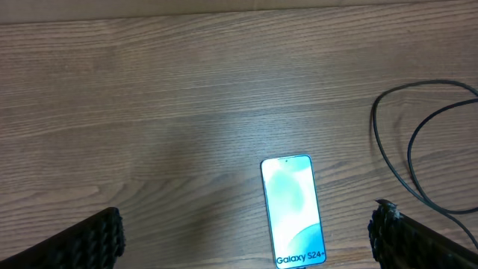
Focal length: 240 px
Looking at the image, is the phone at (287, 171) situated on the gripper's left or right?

right

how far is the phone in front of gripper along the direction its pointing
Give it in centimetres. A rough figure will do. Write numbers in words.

twenty-three centimetres

